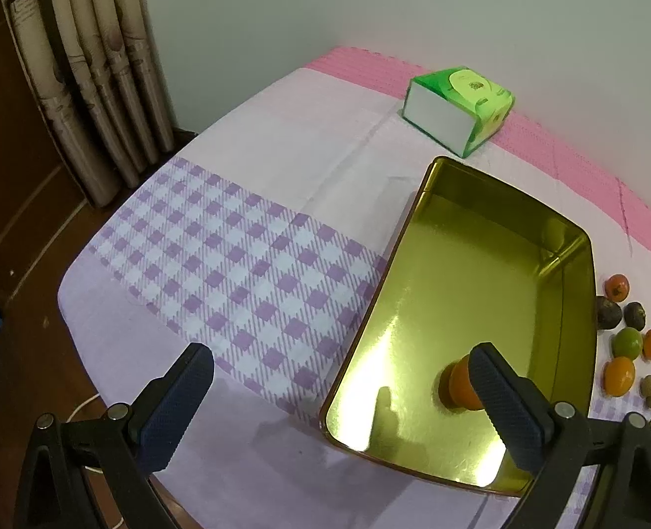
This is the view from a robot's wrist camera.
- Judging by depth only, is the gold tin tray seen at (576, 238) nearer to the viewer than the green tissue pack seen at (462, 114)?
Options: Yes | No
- Yes
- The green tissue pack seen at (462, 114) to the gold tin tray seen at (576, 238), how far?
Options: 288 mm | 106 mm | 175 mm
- 175 mm
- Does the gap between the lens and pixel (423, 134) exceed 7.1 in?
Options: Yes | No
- Yes
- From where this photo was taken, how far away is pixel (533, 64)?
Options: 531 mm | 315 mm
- 315 mm
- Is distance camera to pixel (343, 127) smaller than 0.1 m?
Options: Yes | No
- No
